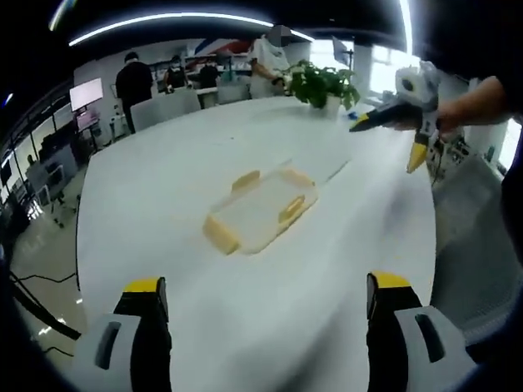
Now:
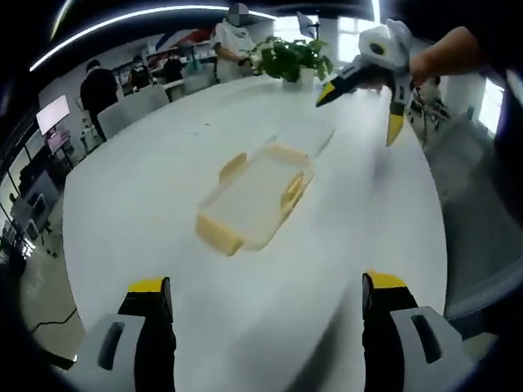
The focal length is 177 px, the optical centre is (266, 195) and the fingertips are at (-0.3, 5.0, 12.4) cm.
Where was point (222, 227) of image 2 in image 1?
[226, 230]
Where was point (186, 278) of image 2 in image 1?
[185, 271]
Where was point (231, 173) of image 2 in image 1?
[244, 186]
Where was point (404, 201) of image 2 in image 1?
[400, 235]
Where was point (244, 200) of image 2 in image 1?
[249, 211]
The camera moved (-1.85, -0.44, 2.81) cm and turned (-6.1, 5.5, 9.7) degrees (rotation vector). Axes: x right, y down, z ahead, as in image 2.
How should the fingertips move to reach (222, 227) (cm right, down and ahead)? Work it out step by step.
Match in image 1: (226, 230)
Lens distortion: small
Corrected for the turn = (226, 230) rotated by (6.1, -5.5, -9.7) degrees = (214, 219)
Parallax in x = 214 - 222 = -8 px, too small to triangulate
Estimated depth ≈ 20.7 cm
Right of the camera ≈ -5.3 cm
Down from the camera ≈ 3.9 cm
From the fingertips = (right, down, depth) - fingertips = (-5.3, 3.9, 20.7) - (-0.3, 5.0, 12.4) = (-5.0, -1.1, 8.3) cm
Is that point where the fingertips would close? no
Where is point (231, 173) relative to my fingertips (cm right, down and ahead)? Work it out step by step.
Match in image 1: (244, 186)
Lens distortion: small
Corrected for the turn = (244, 186) rotated by (6.1, -5.5, -9.7) degrees = (223, 172)
Parallax in x = 223 - 231 = -8 px, too small to triangulate
Estimated depth ≈ 26.0 cm
Right of the camera = (x - centre x) · depth / focal length = (231 - 266) · 26.0 / 177 = -5.1 cm
Down from the camera = (y - centre y) · depth / focal length = (173 - 195) · 26.0 / 177 = -3.2 cm
From the fingertips = (right, down, depth) - fingertips = (-5.1, -3.2, 26.0) - (-0.3, 5.0, 12.4) = (-4.8, -8.2, 13.6) cm
Is that point where the fingertips would close? no
